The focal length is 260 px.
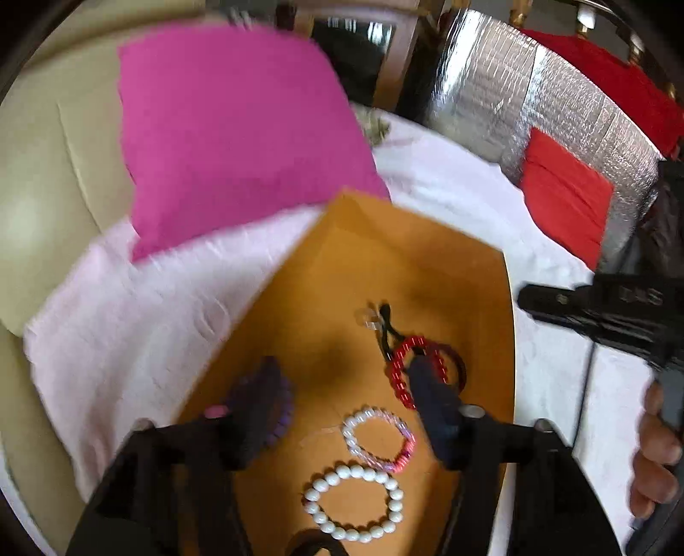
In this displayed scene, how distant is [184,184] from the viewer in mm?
220

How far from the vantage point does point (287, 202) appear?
0.305 m

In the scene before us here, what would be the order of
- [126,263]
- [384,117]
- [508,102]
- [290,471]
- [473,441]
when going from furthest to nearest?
[508,102] → [384,117] → [126,263] → [290,471] → [473,441]

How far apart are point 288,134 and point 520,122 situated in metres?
0.878

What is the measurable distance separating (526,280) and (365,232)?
28.3cm

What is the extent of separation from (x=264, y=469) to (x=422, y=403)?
0.424ft

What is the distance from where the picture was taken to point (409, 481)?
154 mm

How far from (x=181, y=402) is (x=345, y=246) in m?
0.237

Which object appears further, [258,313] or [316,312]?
[316,312]

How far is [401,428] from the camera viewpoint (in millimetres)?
180

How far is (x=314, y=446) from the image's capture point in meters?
0.164

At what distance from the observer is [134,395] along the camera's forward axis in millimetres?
160

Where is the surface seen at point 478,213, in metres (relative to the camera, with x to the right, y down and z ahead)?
(0.277, -0.162, 0.463)

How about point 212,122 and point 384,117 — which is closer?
point 212,122

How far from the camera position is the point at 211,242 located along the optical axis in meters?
0.276

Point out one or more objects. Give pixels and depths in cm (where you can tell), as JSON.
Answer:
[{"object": "orange box", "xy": [419, 261], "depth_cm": 31.3}, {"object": "magenta cushion", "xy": [239, 128], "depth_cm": 23.4}, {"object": "red bead bracelet", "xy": [401, 364]}, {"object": "beige sofa", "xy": [43, 171]}, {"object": "purple bracelet", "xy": [278, 406]}, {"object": "white pearl bracelet", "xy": [355, 500]}]

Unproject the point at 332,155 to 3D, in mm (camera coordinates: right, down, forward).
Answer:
(-12, -188, 323)

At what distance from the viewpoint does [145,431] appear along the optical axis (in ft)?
0.189
